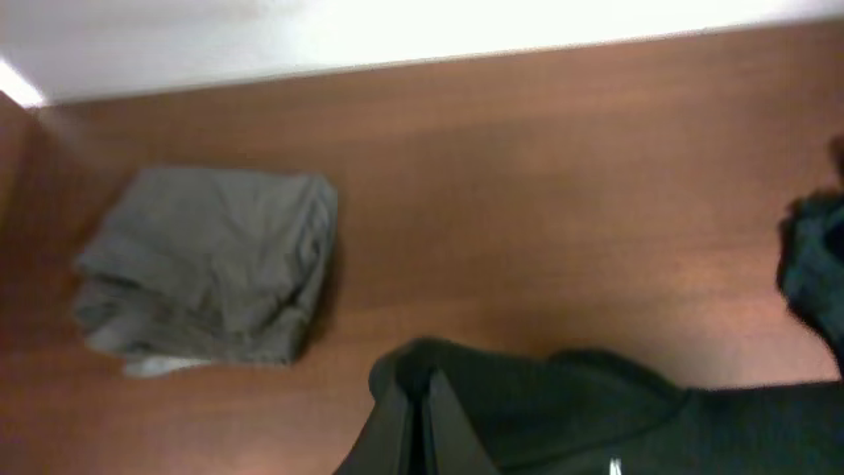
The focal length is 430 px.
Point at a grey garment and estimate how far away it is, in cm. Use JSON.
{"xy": [203, 259], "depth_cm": 54.2}
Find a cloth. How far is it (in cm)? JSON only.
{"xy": [438, 388], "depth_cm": 8.0}
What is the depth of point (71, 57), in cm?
64.2
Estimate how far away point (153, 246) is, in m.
0.533
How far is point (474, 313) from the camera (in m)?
0.551
